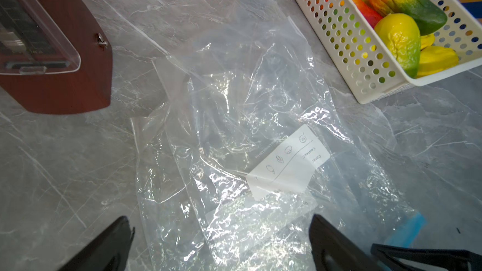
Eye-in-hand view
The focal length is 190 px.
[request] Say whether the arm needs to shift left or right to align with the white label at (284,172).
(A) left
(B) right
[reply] (B)
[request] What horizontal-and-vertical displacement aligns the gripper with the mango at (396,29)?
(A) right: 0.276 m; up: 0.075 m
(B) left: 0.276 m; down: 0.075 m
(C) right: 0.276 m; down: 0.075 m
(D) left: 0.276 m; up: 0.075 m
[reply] (A)
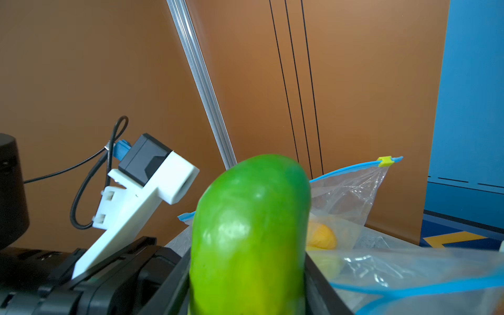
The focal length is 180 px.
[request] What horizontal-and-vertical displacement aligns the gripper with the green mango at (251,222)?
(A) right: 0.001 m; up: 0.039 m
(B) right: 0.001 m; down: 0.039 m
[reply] (A)
